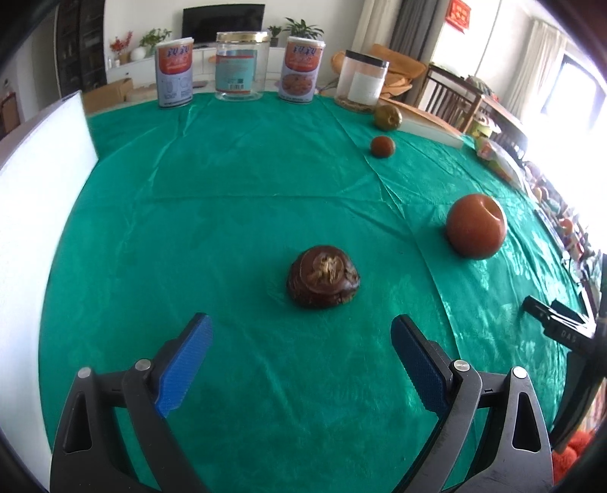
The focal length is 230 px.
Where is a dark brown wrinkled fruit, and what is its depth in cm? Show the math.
Position in the image: (323, 278)
Edge pixels: (289, 294), (352, 263)
Size in the image = sqrt((352 - 289)^2 + (294 - 263)^2) = 70 px
True size: about 4.3 cm
Depth = focal length * true size / size in the image = 230 * 4.3 / 70 = 14.1 cm
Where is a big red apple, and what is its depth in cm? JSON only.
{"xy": [477, 225], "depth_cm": 16.4}
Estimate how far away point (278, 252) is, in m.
0.162
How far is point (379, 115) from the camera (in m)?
0.319
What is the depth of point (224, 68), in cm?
27.5
